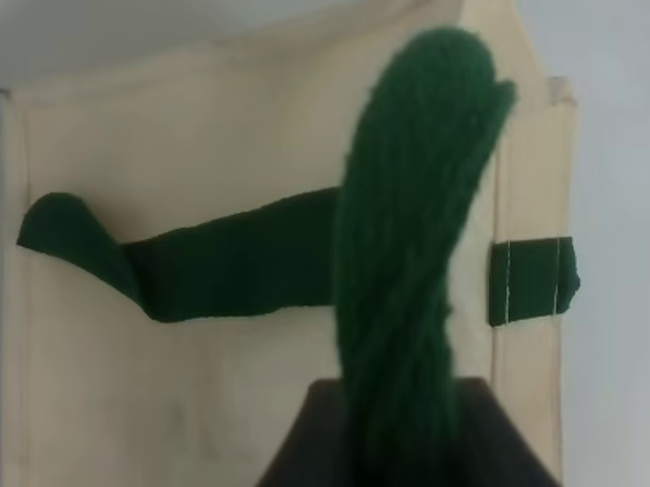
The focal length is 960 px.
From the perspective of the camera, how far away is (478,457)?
0.323 ft

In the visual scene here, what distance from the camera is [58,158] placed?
16.35 inches

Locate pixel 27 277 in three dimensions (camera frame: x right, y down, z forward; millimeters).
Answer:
(-119, 14, 397)

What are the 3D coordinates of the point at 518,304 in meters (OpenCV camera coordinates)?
(0.082, 0.026, 0.409)

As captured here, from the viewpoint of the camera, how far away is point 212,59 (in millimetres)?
424

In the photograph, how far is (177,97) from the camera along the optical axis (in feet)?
1.38

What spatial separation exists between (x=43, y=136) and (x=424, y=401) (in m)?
0.35

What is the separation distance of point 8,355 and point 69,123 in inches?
3.97

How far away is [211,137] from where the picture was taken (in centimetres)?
41.2

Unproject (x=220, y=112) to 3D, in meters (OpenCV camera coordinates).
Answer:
(-0.045, -0.056, 0.415)

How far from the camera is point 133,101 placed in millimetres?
423

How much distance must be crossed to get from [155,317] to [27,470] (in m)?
0.07

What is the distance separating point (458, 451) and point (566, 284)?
12.84 inches

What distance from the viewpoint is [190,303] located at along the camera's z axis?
0.38 m

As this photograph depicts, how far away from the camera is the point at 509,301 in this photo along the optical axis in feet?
1.34

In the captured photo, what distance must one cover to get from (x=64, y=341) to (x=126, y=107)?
0.341 feet

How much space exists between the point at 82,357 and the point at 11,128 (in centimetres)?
10.4

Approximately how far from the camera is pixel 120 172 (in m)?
0.41
